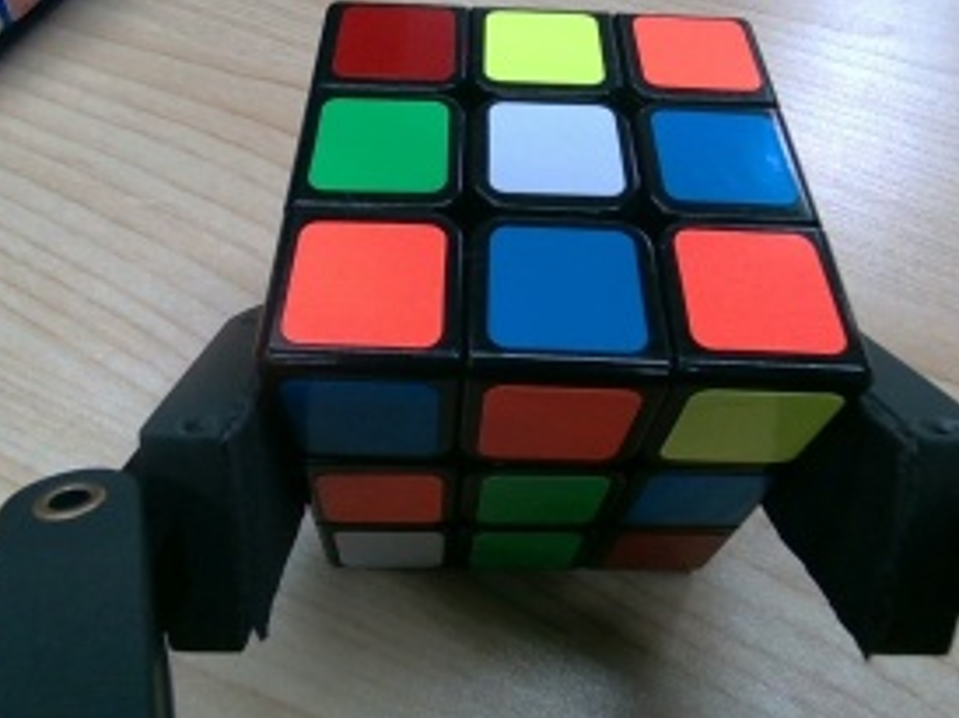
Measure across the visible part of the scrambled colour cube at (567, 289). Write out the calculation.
Actual size ≈ 5.1 cm
Opposite edges: (276, 282), (842, 296)
Size in pixels = √((842 - 276)² + (296 - 282)²) = 566 px
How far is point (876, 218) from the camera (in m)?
0.160
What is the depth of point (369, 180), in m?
0.074
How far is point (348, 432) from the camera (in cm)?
7.1
